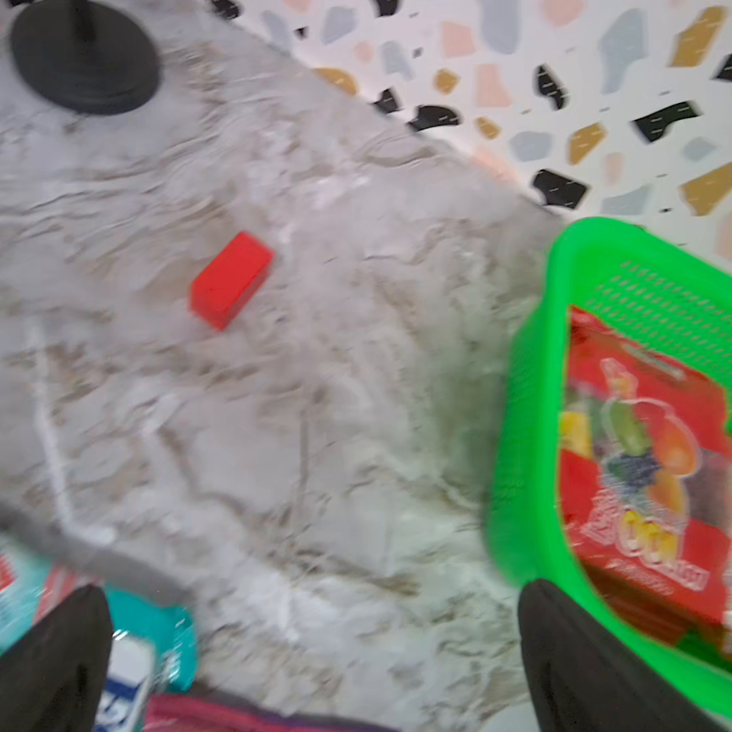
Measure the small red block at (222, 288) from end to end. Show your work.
Real span: about 6.2 cm
Edge pixels: (200, 316), (260, 242)
Span in pixels = sqrt((260 - 200)^2 + (316 - 242)^2) = 95 px
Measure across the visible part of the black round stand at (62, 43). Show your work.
Real span: about 9.4 cm
Edge pixels: (18, 72), (115, 10)
Span in pixels = sqrt((115 - 18)^2 + (72 - 10)^2) = 115 px
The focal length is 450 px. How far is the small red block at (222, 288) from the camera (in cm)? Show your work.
Depth = focal length * real span / span in pixels = 450 * 6.2 / 95 = 29.4 cm
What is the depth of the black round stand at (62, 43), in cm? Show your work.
Depth = focal length * real span / span in pixels = 450 * 9.4 / 115 = 36.8 cm
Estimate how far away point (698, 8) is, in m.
0.331
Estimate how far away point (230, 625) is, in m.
0.237
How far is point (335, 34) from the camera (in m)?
0.435
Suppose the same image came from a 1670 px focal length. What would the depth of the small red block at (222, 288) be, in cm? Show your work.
Depth = focal length * real span / span in pixels = 1670 * 6.2 / 95 = 109.0 cm
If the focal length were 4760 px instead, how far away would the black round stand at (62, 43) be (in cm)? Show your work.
Depth = focal length * real span / span in pixels = 4760 * 9.4 / 115 = 389.1 cm
